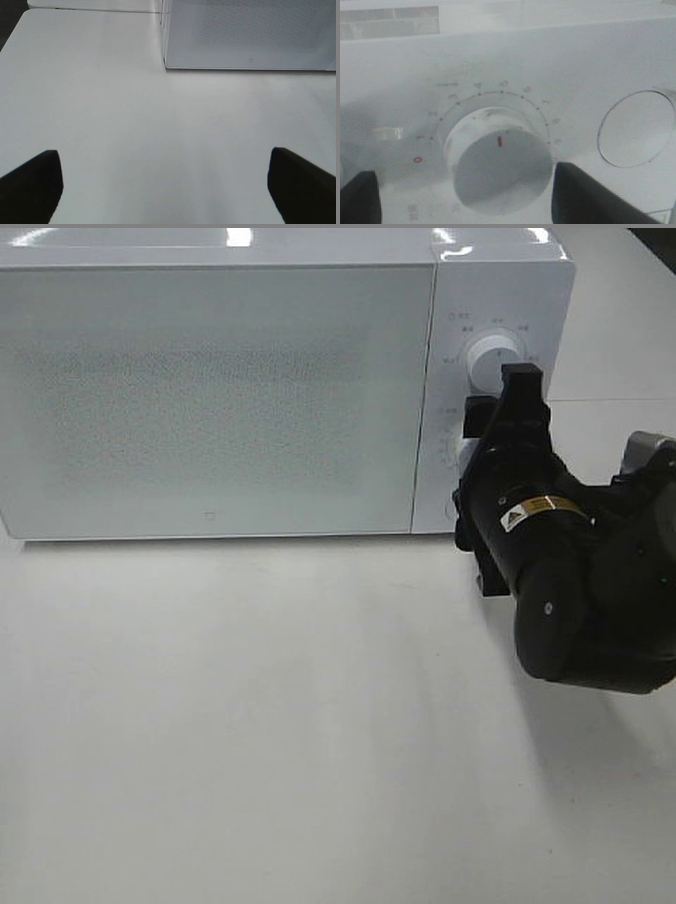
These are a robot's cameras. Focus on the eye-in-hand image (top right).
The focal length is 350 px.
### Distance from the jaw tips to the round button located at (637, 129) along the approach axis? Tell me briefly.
29 mm along the approach axis.

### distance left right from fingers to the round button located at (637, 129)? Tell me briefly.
Should be 74 mm to the right.

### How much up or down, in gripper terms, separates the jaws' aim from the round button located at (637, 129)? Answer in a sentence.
Jog 10 mm up.

